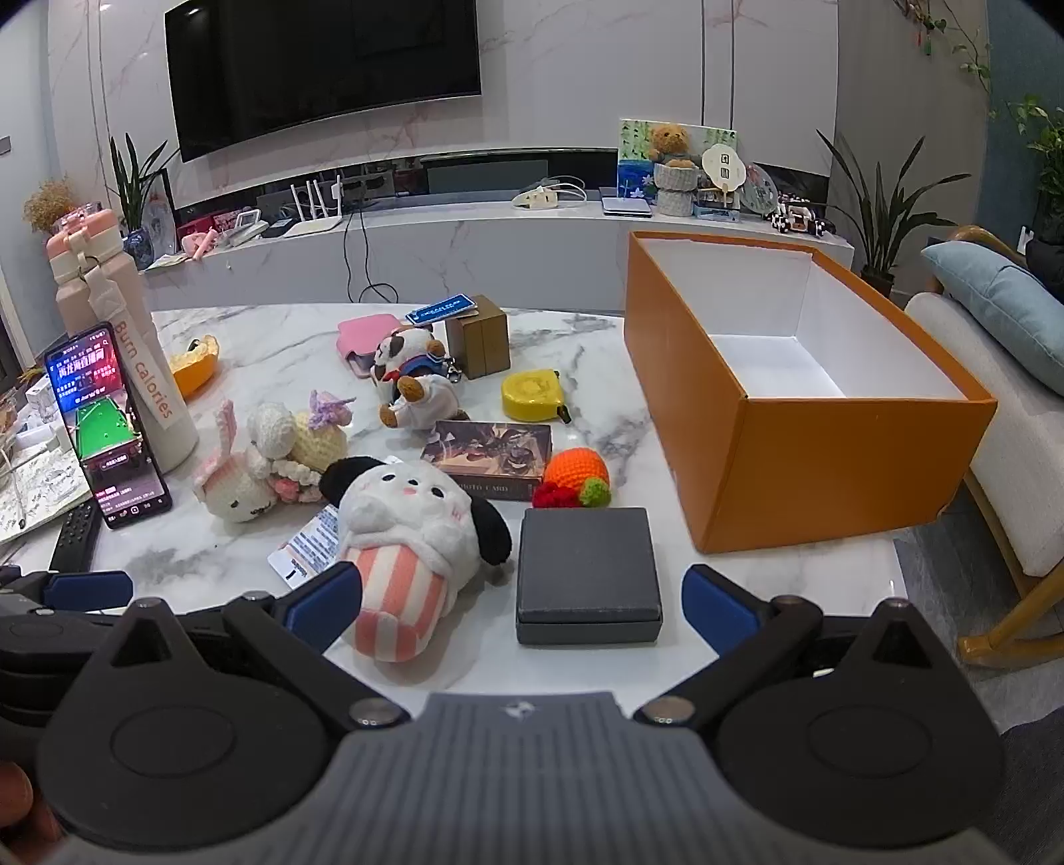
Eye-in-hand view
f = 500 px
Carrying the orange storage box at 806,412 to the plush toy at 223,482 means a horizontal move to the left in the frame.
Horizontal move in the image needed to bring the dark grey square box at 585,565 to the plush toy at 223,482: left.
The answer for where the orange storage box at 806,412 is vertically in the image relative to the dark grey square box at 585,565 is up.
